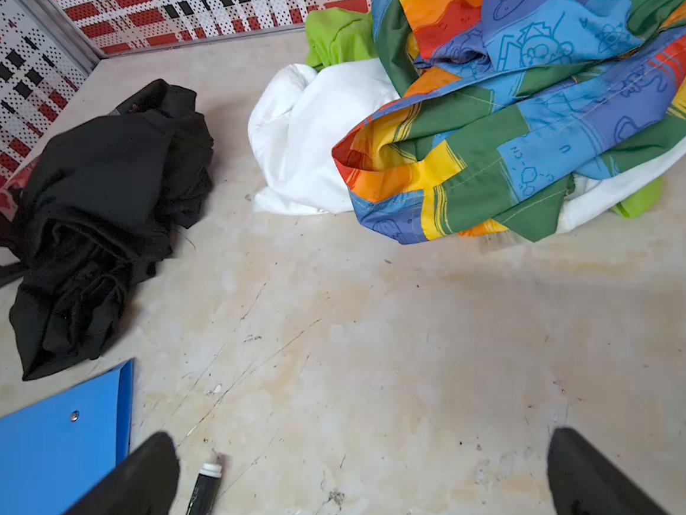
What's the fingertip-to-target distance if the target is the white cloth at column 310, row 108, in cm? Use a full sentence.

Measured from the fingertips, the white cloth at column 310, row 108 is 32.2 centimetres away.

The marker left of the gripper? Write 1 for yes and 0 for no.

1

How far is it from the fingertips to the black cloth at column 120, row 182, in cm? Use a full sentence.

Right now, the black cloth at column 120, row 182 is 38.8 centimetres from the gripper tips.

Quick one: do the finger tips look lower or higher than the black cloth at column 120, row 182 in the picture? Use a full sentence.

In the picture, the finger tips appear lower than the black cloth at column 120, row 182.

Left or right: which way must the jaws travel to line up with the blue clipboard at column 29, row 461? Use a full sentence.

Aligning the TCP with the blue clipboard requires a shift to the left.

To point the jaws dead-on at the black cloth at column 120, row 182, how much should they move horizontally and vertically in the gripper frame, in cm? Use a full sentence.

Aligning the claw with the black cloth at column 120, row 182 in gripper coordinates takes 23.5 centimetres left and 4.8 centimetres down.

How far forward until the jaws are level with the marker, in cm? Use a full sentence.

The approach depth from the fingertips to the marker is about 11.4 centimetres.

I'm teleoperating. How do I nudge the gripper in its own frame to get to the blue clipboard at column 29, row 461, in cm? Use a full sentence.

The TCP reaches the blue clipboard at column 29, row 461 after a tool-frame translation of 27.1 centimetres left, 21.5 centimetres down and 15.0 centimetres forward.

